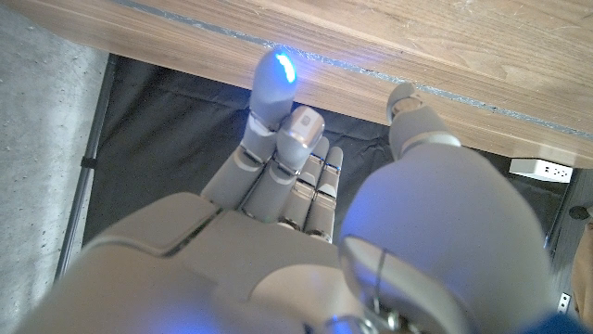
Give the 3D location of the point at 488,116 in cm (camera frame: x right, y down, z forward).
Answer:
(37.0, -10.5, 40.3)

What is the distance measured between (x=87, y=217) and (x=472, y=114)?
37.82 inches

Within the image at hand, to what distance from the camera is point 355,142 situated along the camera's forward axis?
2.094 ft

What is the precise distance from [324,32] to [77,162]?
69.5 cm

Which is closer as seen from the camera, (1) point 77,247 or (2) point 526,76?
(2) point 526,76

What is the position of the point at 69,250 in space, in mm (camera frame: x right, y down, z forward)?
(-623, 192, 556)

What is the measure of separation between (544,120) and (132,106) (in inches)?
35.75

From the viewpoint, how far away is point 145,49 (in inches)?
17.19

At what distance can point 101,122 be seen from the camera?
54.4cm

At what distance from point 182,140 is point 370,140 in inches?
21.71

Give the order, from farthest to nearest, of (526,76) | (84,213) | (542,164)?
(542,164)
(84,213)
(526,76)

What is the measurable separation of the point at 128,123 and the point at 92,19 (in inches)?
10.09

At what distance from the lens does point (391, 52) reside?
269 mm

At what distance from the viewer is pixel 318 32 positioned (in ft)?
0.855

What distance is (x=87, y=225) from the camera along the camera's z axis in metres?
0.561

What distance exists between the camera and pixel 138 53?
466 millimetres

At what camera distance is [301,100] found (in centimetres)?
56.5

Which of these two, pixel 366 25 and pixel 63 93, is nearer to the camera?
pixel 366 25

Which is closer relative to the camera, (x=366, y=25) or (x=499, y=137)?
(x=366, y=25)

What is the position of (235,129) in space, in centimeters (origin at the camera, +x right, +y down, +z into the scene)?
(-18.4, -11.8, 58.7)

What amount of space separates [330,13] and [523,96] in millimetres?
316

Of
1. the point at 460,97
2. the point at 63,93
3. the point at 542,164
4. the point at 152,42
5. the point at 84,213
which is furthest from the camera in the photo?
the point at 542,164

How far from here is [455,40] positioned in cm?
22.4
